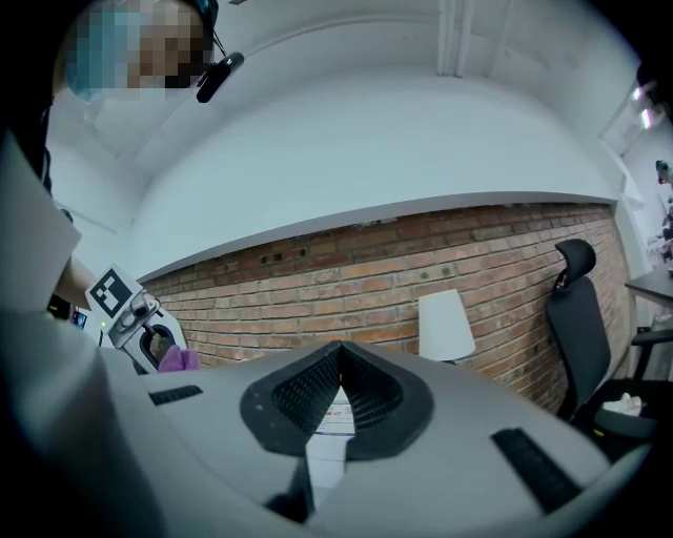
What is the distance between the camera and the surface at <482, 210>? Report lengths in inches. Estimated at 21.2 in.
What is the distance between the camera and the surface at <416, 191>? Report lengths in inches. Estimated at 18.5 in.
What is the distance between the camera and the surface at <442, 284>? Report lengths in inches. Estimated at 20.2 in.
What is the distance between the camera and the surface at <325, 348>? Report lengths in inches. Estimated at 3.6 in.
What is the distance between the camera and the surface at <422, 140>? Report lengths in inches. Estimated at 20.6 in.
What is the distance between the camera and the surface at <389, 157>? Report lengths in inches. Estimated at 20.7 in.
